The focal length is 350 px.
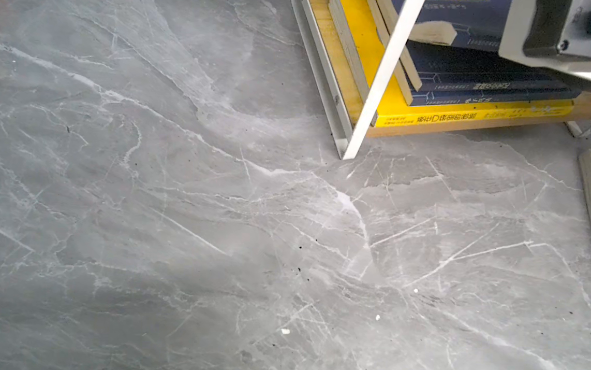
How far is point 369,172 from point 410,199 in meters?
0.043

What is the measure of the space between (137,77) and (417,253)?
0.914 feet

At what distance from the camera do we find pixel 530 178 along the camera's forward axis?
0.342 m

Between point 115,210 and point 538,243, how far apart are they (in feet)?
1.165

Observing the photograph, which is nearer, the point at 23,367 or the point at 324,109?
the point at 23,367

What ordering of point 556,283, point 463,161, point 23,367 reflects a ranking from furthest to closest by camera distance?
point 463,161, point 556,283, point 23,367

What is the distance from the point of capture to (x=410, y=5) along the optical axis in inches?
7.81

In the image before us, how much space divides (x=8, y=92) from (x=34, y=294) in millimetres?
164

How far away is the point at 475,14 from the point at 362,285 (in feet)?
0.741

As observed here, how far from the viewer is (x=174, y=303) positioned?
0.229 m

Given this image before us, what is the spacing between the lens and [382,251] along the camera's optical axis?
27.1cm

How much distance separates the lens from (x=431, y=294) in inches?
10.22

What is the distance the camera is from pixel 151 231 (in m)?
0.252

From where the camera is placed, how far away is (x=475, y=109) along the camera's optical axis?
11.92 inches

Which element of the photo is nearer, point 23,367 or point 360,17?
point 23,367

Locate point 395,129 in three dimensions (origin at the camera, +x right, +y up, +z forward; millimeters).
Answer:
(83, 42, 293)

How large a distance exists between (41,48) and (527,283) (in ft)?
1.493

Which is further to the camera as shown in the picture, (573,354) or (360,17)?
(360,17)

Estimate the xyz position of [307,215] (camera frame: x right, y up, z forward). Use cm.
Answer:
(0.9, -2.4, 27.8)

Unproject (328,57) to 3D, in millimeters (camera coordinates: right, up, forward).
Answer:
(30, 104, 323)

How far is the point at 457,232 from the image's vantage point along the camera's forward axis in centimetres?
29.3

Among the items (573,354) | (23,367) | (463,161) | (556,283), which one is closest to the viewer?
(23,367)

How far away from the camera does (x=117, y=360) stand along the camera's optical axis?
8.12 inches
